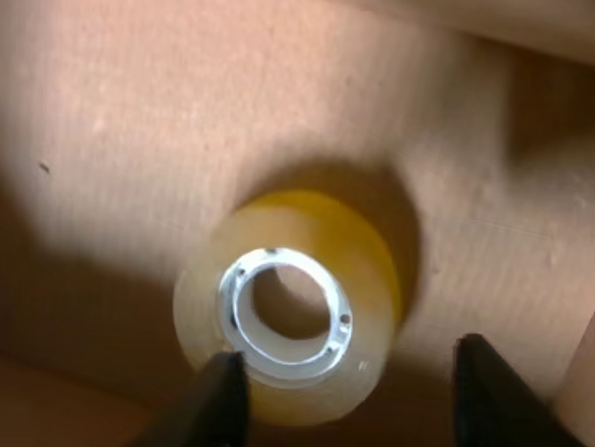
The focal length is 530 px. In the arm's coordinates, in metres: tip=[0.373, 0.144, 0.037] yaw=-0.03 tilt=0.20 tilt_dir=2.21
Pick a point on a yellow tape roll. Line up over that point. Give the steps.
Yellow tape roll: at (298, 230)
Going straight down, the gripper lands at: (352, 306)
Offset right in the picture ≈ -0.014 m
Offset up in the picture ≈ 0.018 m
Picture right, in the arm's axes = (cos(yaw), sin(yaw)) = (cos(-0.03), sin(-0.03)) = (1.000, -0.030)
Picture up, in the arm's axes = (-sin(yaw), cos(yaw)) = (0.030, 1.000)
Move = offset right · picture right + offset up · picture up = -0.014 · (1.000, -0.030) + 0.018 · (0.030, 1.000) = (-0.013, 0.018) m
New position = tip + move = (0.373, 0.144) + (-0.013, 0.018) = (0.360, 0.162) m
Length of the move = √((-0.013)² + 0.018²) = 0.022 m
Already lined up (within 0.02 m)? 0.022 ≥ 0.02, so no
